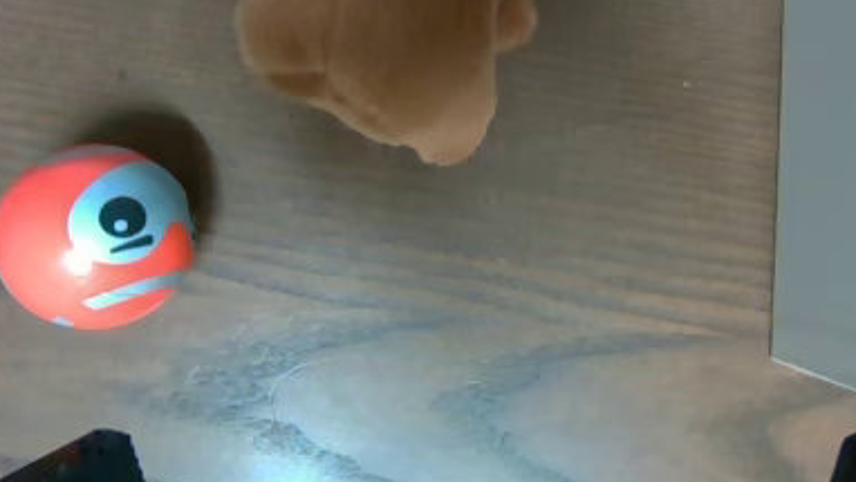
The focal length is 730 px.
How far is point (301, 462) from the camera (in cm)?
27.4
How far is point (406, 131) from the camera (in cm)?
22.9
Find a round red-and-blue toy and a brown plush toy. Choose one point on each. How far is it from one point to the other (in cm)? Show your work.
Round red-and-blue toy: at (92, 227), depth ≈ 21.1 cm
Brown plush toy: at (386, 1), depth ≈ 20.3 cm
Offset across the image ≈ 10.8 cm
Depth offset = 21.1 - 20.3 = 0.8 cm
Straight-line distance = √(offset across the image² + depth offset²) = √(10.8² + 0.8²) = 10.8 cm
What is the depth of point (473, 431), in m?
0.281
